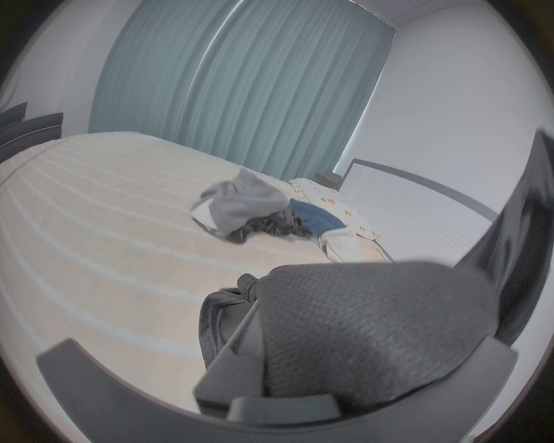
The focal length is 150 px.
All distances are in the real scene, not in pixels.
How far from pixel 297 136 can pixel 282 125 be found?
0.619ft

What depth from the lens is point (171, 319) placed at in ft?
0.485

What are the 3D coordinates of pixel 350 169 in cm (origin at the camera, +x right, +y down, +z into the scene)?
(66.0, -45.9, 120.2)

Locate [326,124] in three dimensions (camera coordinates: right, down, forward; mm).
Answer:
(519, -990, 1327)

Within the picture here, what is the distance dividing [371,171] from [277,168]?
0.893 meters

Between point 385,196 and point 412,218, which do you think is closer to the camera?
point 412,218

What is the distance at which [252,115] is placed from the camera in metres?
1.230

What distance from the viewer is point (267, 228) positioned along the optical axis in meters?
0.418

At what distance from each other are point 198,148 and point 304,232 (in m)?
1.444

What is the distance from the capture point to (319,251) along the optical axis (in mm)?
464

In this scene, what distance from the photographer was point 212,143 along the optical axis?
4.333ft

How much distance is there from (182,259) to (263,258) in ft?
0.557

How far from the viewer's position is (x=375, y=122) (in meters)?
1.026

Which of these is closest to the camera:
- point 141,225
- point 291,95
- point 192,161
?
point 141,225

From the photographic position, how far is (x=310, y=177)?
1.639 metres

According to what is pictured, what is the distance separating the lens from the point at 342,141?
4.637ft

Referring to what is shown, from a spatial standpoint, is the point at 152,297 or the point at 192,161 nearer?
the point at 152,297

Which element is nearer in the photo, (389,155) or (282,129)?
(389,155)

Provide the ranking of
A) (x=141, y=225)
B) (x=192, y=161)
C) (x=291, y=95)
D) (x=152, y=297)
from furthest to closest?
(x=291, y=95) > (x=192, y=161) > (x=141, y=225) > (x=152, y=297)

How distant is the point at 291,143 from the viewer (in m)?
1.389

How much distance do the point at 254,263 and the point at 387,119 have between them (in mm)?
1434

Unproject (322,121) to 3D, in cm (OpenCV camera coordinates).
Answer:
(47.4, -101.0, 131.2)

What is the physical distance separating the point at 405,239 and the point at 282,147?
1.291 m
